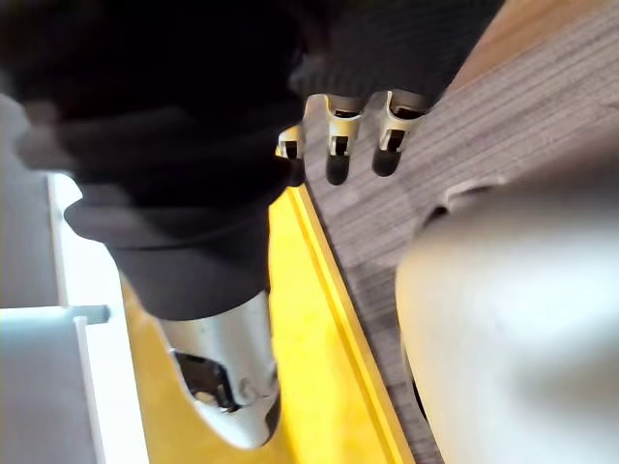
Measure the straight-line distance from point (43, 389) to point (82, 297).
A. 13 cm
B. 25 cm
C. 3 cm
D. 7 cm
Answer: B
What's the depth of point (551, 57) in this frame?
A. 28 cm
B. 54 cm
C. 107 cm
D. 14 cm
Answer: B
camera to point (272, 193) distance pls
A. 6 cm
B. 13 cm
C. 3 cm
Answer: A
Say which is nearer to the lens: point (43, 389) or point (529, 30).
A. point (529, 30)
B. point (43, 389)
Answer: A
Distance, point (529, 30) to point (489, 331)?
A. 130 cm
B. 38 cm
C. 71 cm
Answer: C
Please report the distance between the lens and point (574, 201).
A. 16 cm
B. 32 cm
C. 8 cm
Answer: C
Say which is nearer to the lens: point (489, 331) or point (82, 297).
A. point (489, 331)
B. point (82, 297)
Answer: A
